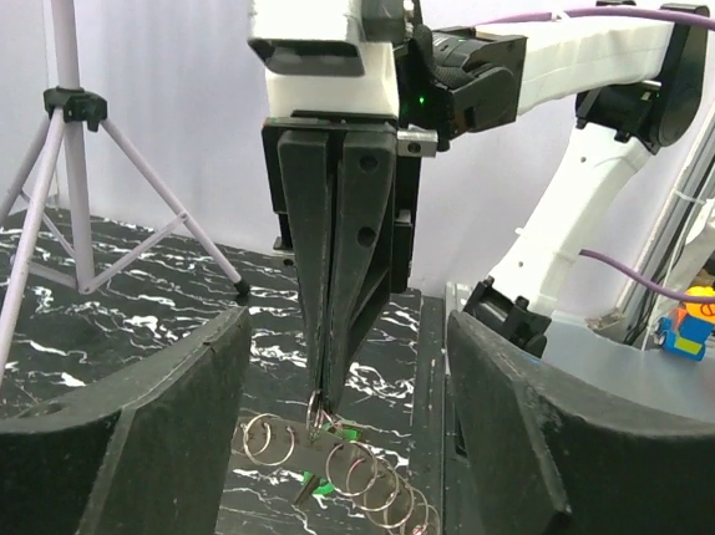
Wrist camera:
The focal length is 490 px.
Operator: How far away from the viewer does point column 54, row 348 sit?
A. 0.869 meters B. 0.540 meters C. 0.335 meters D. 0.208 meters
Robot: B.
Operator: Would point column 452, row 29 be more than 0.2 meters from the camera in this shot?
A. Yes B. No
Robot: A.
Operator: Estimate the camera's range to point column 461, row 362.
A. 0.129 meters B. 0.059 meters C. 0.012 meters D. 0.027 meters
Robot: A.
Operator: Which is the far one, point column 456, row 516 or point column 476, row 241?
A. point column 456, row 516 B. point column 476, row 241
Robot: B.
